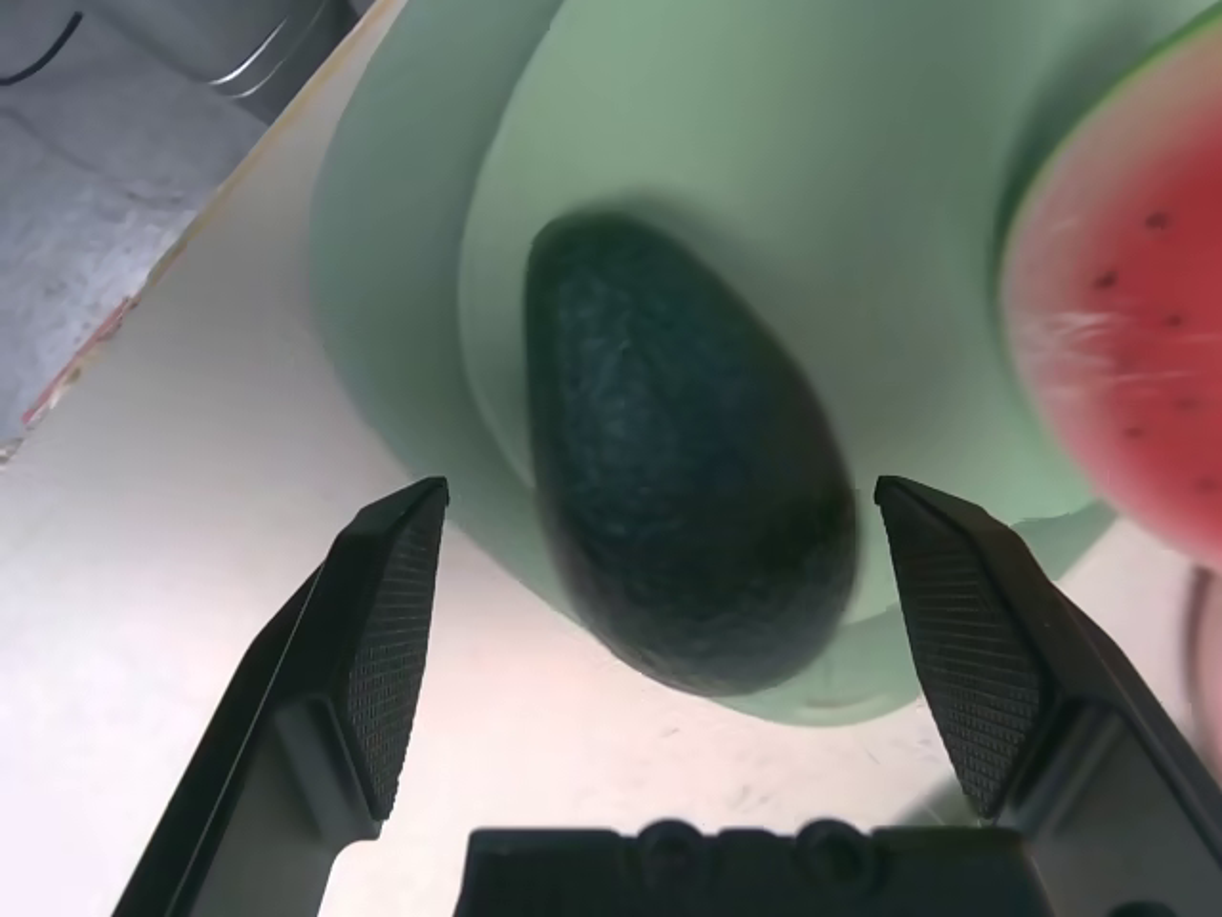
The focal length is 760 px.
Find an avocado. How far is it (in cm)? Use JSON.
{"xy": [688, 476], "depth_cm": 13.1}
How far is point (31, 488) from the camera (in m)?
0.155
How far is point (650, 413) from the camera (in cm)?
12.9
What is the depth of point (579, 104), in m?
0.152
